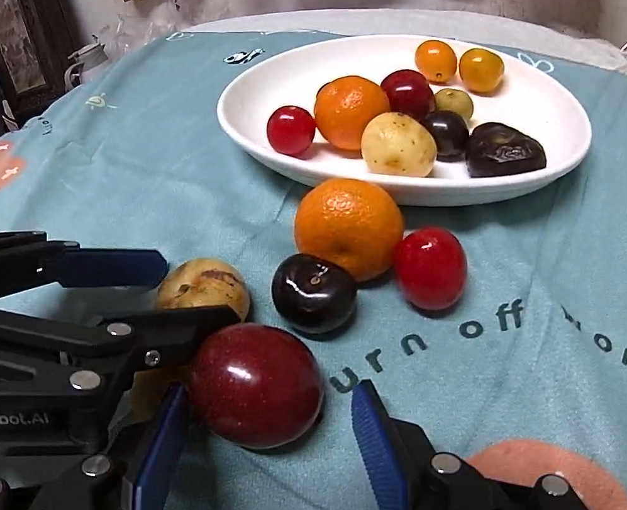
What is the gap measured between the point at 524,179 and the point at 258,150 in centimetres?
12.8

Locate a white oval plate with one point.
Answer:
(566, 158)

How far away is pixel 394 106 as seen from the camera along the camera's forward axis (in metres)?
0.224

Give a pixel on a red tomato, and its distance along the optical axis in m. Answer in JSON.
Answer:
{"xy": [430, 267], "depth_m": 0.139}

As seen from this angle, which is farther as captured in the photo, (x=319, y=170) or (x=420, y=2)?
(x=420, y=2)

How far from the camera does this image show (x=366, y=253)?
149mm

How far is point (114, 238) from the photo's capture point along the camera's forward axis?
211 millimetres

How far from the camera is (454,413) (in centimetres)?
11.8

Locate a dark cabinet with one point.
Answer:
(7,5)

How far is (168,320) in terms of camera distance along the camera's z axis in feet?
0.373

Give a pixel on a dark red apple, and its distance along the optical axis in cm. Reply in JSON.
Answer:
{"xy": [256, 383], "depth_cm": 10.3}

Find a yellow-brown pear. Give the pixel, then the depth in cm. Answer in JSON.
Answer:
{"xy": [202, 287], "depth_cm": 13.9}

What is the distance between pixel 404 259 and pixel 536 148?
0.105 m

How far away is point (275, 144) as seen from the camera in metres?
0.216

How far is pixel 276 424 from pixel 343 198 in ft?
0.284

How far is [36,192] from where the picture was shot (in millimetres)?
253

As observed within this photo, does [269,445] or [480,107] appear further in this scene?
[480,107]

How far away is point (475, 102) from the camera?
27.2cm

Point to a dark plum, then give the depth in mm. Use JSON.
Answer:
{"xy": [313, 291], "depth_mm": 136}

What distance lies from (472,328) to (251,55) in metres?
0.395

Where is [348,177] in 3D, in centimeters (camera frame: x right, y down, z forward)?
(1.5, -3.3, 16.2)

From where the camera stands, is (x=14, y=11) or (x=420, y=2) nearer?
(x=420, y=2)

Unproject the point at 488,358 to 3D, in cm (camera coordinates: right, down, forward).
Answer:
(6.7, 3.7, 13.1)
